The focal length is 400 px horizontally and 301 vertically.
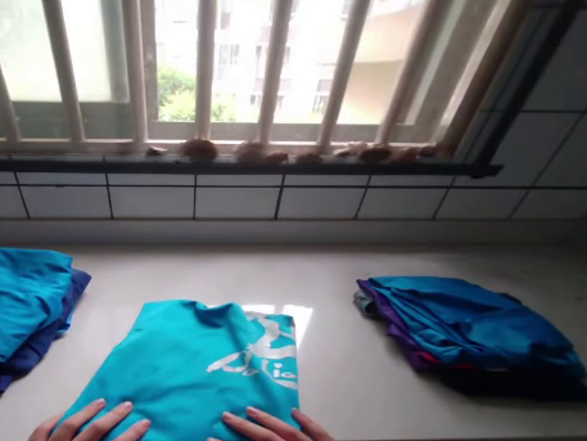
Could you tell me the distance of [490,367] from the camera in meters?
0.441

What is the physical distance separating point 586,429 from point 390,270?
0.399 metres

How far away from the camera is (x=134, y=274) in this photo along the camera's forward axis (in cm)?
62.8

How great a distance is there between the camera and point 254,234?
0.802 meters

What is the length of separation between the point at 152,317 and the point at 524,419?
1.360 feet

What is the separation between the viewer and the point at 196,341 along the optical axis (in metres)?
0.424

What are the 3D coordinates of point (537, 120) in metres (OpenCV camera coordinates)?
(0.353, -0.178, 0.816)

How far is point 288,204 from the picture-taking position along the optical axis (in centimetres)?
78.6

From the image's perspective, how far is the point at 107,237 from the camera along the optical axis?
2.391 ft

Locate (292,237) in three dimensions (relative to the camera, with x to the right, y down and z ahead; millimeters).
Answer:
(-5, 46, 826)

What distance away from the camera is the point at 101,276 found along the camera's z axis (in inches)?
23.84

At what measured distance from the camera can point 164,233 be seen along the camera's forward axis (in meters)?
0.755

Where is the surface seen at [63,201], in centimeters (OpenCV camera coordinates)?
(-39.6, -5.3, 67.8)

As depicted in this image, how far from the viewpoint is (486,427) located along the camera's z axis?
388 millimetres

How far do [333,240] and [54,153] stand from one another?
533 millimetres
